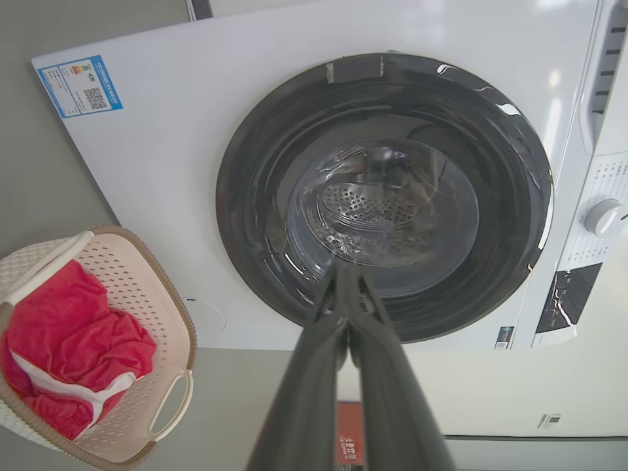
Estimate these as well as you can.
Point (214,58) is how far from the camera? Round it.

About 44 cm

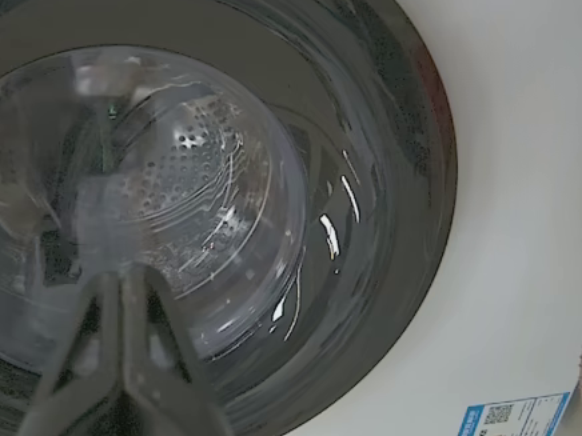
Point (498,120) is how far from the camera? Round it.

About 52 cm

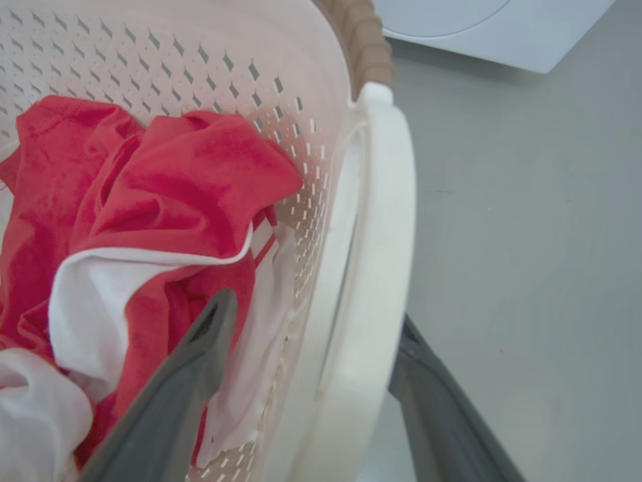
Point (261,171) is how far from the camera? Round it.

About 15 cm

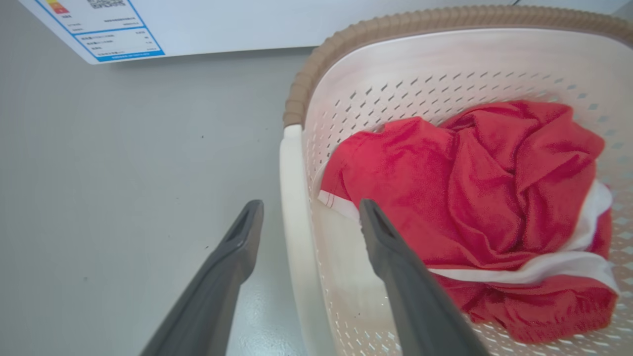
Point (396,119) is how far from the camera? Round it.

About 24 cm

